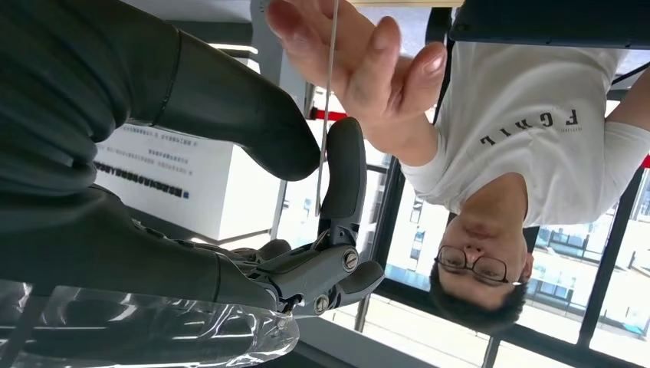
Give the depth of point column 512, row 30 relative to the camera. Report lengths in meters. Roughly is fine.

0.35 m.

Point column 490, row 24 vs point column 602, row 86: is the first one farther from the camera? (Y/N)

N.

How far does point column 600, row 22 lie from the point of view of this shot? Report lengths in meters. Roughly is fine.

0.33 m.

What distance separates point column 576, row 88 from point column 595, row 61? Report lengths in meters. Roughly is fine.

0.06 m.

